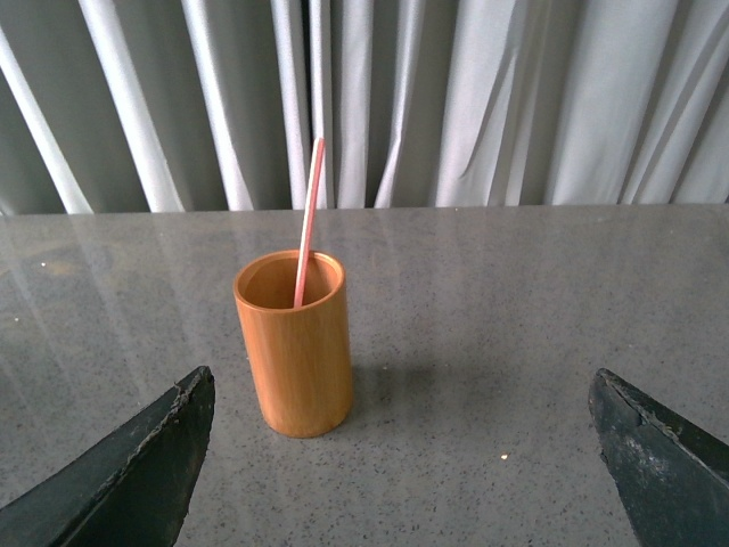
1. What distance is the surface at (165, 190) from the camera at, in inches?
27.6 inches
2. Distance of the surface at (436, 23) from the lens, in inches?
22.9 inches
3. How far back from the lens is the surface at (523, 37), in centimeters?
55.6 centimeters
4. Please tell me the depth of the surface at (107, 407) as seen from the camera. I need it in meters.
0.395 meters
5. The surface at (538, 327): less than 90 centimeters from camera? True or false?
true
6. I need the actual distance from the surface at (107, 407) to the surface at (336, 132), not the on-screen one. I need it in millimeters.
452 millimeters
